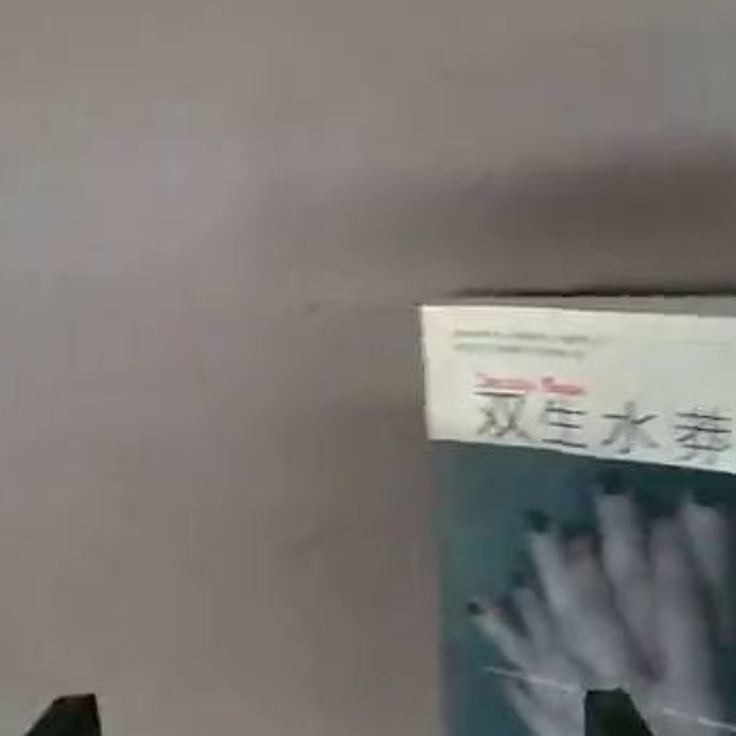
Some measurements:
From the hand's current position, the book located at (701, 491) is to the right.
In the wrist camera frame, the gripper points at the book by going up.
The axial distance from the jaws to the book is 11.3 cm.
